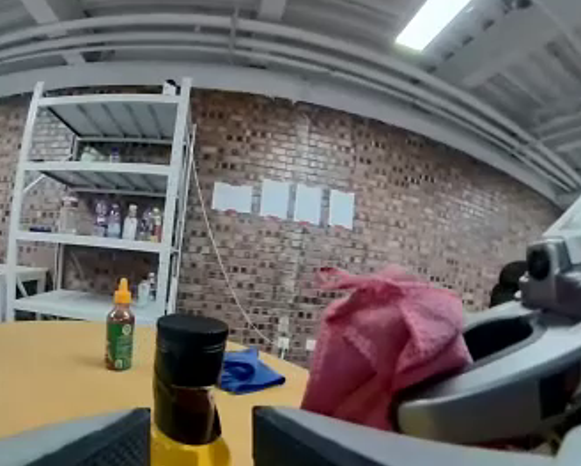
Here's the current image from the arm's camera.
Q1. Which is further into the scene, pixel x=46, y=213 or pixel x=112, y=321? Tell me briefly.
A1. Pixel x=46, y=213 is more distant.

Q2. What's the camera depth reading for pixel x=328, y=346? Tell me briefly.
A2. That's 0.13 meters.

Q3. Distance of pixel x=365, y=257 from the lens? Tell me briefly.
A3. 2.36 meters, roughly.

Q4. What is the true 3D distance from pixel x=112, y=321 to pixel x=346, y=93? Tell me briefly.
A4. roughly 2.64 meters

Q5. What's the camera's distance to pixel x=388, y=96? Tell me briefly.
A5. Roughly 2.58 meters.

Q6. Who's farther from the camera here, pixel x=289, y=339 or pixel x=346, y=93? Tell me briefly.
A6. It's pixel x=346, y=93.

